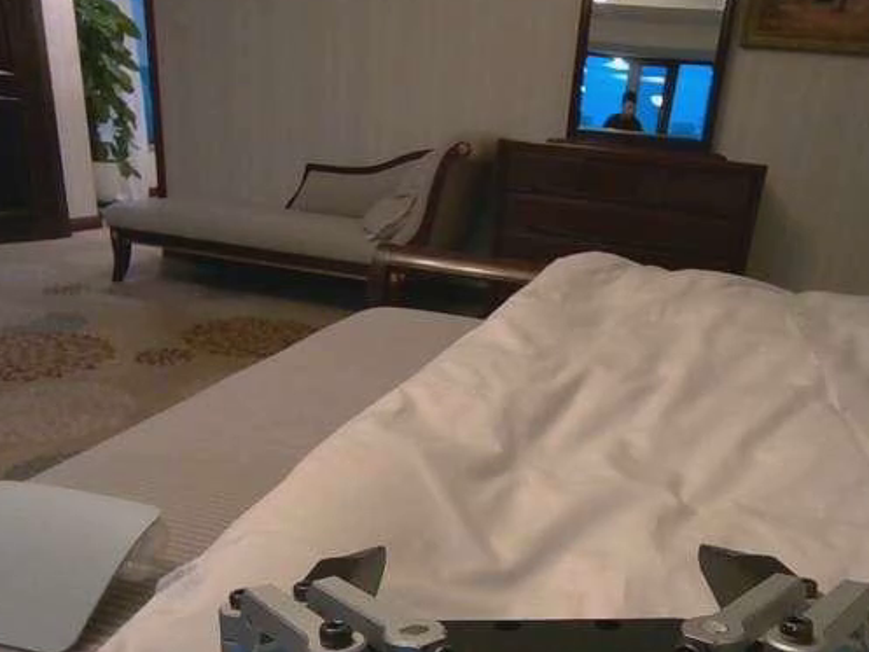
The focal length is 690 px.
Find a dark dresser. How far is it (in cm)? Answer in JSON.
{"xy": [656, 208], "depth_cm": 295.5}
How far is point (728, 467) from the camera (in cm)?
62.9
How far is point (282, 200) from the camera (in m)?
3.736
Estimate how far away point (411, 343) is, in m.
1.474
